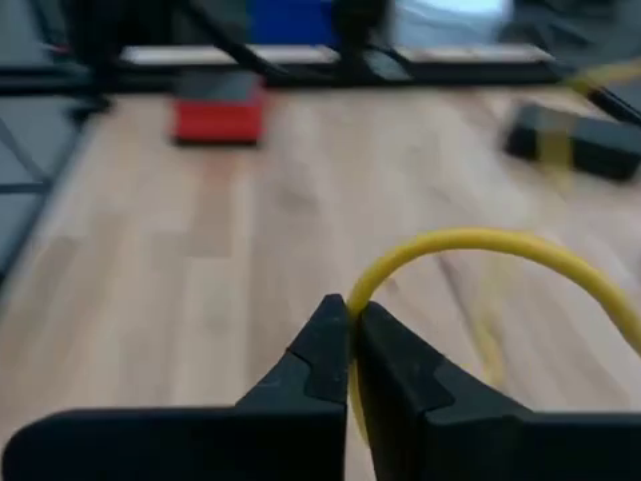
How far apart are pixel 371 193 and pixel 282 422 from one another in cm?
44.1

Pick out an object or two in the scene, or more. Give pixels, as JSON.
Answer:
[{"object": "yellow cord", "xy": [516, 242]}]

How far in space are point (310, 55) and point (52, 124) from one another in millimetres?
398

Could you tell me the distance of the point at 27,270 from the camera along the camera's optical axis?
0.360 metres

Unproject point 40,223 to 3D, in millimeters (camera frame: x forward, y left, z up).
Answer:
(405, 268, 16)

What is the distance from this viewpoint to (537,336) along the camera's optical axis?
337 millimetres

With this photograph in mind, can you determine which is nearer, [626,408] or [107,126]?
[626,408]

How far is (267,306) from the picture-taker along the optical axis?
0.345m

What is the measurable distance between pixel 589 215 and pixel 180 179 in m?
0.436

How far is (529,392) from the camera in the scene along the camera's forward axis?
0.991ft

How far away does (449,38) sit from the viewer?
161.2cm

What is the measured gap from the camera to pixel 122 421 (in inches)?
1.34

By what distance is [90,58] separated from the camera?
0.573m

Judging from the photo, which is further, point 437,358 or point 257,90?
point 257,90

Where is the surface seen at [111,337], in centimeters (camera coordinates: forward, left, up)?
(31.7, 15.6, -7.2)

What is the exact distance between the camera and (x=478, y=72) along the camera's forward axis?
0.688 metres

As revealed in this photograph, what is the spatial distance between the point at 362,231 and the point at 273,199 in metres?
0.101

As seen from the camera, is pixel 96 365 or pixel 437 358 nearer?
pixel 437 358
